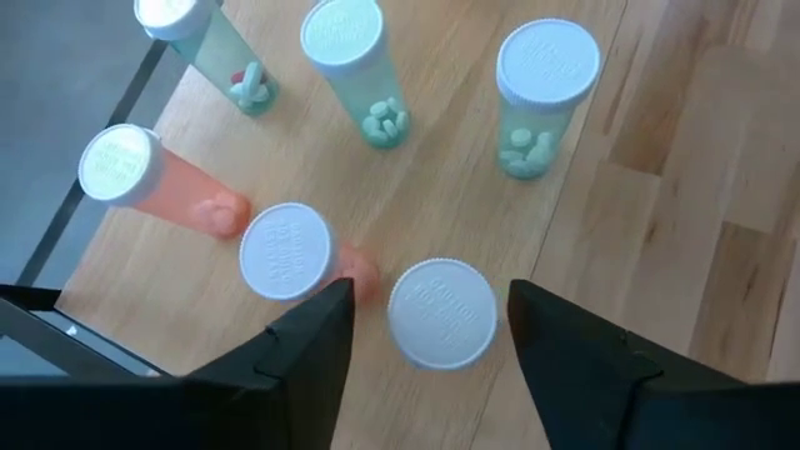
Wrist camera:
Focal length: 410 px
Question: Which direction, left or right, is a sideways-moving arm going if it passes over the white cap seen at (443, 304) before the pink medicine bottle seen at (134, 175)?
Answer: left

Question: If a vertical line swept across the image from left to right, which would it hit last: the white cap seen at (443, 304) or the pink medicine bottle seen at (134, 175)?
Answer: the white cap

